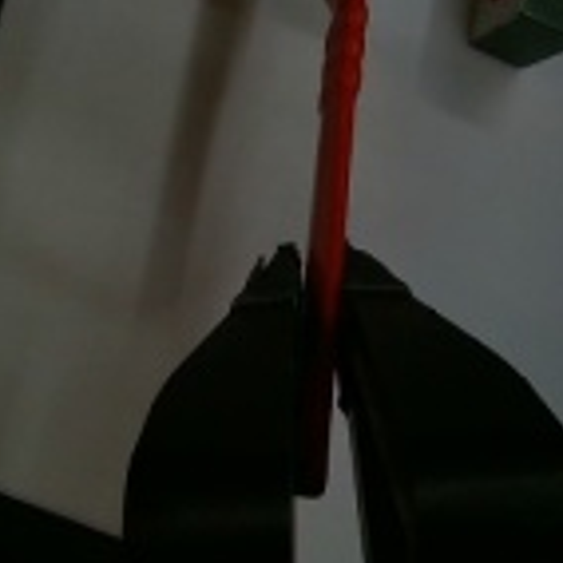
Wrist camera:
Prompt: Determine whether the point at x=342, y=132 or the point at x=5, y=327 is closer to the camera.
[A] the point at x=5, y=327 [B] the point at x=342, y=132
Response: B

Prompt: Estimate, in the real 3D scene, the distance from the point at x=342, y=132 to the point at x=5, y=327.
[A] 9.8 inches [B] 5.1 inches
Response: B

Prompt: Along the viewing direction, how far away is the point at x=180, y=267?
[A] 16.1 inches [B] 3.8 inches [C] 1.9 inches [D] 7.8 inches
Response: D

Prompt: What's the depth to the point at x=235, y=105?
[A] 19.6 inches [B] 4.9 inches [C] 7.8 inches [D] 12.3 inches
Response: C

